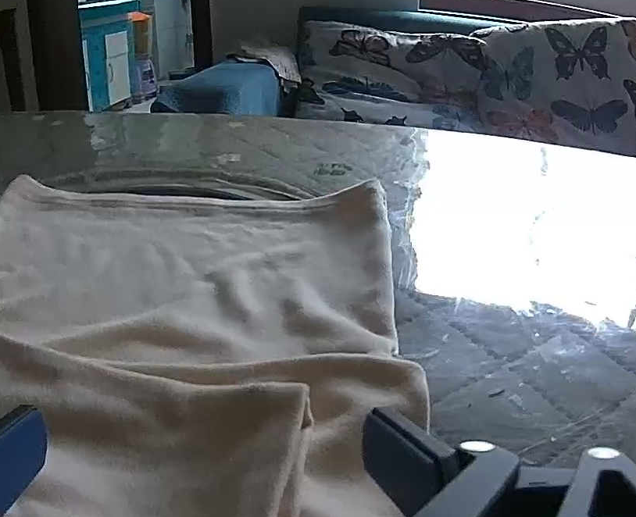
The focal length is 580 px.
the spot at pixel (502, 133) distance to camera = 165.7 cm
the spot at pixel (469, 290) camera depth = 30.8 cm
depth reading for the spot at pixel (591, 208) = 42.9 cm
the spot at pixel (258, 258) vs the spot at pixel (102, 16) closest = The spot at pixel (258, 258)
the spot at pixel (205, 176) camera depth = 45.2 cm
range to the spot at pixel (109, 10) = 295.0 cm
